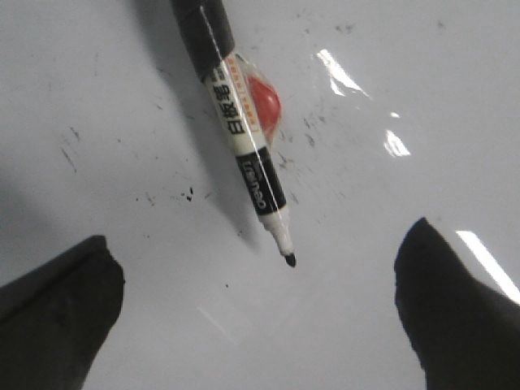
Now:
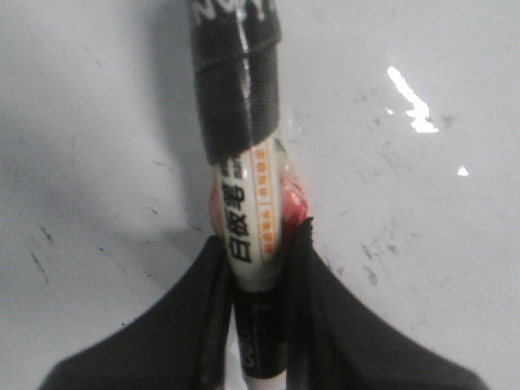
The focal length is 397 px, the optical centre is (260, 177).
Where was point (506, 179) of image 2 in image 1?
[387, 64]
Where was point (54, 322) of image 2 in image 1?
[81, 204]
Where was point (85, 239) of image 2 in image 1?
[106, 133]
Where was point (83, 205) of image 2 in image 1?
[104, 107]
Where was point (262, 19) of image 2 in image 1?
out of view
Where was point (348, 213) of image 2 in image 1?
[293, 96]
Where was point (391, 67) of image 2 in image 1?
out of view
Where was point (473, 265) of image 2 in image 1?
[371, 125]
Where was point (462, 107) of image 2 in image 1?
[358, 19]
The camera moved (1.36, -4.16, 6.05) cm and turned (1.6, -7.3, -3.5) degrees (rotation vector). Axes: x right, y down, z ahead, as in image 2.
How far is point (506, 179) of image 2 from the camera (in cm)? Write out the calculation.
In image 1: (387, 64)
Lens distortion: small
Without the rotation = (387, 64) rotated by (-1.6, 7.3, 3.5) degrees = (451, 80)
Shift in y = 80 - 179 = -99 px
Pixels from centre = 80 - 177 = -97 px
Depth = (focal length * move down - pixels from centre * move ahead) / shift = (397 * (-4.16) - (-97) * 6.05) / (-99) = (-1651.52 - (-586.85)) / (-99) = -1064.67 / (-99) = 10.8 cm
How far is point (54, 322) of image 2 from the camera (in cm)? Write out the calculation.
In image 1: (81, 204)
Lens distortion: small
Without the rotation = (81, 204) rotated by (-1.6, 7.3, 3.5) degrees = (137, 205)
Shift in y = 205 - 322 = -117 px
Pixels from centre = 205 - 177 = 28 px
Depth = (focal length * move down - pixels from centre * move ahead) / shift = (397 * (-4.16) - 28 * 6.05) / (-117) = (-1651.52 - 169.4) / (-117) = -1820.92 / (-117) = 15.6 cm
